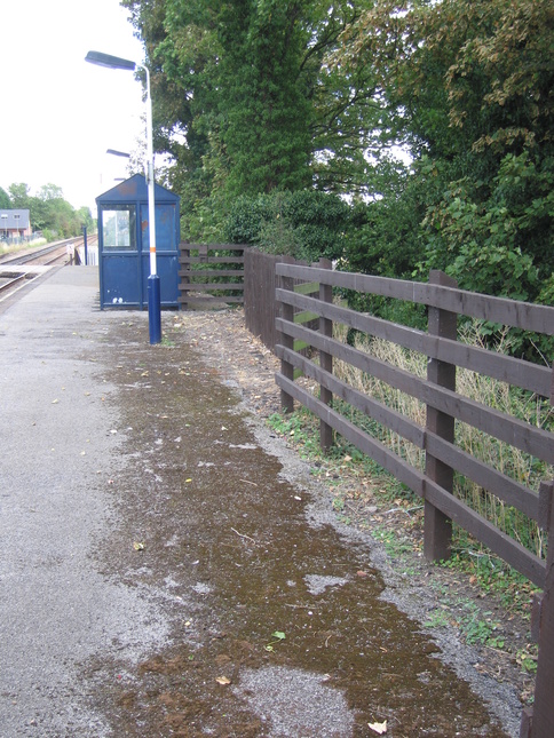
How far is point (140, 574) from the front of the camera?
4277mm

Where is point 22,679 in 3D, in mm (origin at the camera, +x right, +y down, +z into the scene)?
(-1075, 1310, 3275)

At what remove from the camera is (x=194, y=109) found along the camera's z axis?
32.1 meters

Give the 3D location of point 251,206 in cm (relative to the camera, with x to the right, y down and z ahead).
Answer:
(-59, -373, 1778)

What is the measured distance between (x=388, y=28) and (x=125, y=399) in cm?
736

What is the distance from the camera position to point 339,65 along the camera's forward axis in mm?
13188

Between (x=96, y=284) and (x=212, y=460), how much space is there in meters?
20.7

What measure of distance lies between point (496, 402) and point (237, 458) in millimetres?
2131

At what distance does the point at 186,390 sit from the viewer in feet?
30.0

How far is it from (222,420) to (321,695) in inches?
185

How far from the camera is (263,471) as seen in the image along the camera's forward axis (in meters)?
6.09

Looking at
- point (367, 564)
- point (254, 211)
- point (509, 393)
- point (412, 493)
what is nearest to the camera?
point (367, 564)

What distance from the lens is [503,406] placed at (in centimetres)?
591

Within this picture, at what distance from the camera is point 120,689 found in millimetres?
3195

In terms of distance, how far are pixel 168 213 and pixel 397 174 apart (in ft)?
18.1

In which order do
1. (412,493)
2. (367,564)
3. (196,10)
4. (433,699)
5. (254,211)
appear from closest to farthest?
(433,699) → (367,564) → (412,493) → (254,211) → (196,10)

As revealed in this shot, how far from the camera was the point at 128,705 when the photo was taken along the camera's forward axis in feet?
10.1

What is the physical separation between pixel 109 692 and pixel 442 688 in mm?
1363

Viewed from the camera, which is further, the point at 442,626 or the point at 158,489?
the point at 158,489

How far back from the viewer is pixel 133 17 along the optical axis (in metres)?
35.8

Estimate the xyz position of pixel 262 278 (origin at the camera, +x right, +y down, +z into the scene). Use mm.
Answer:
(-233, -1475, 12656)

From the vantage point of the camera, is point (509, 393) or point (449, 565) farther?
point (509, 393)
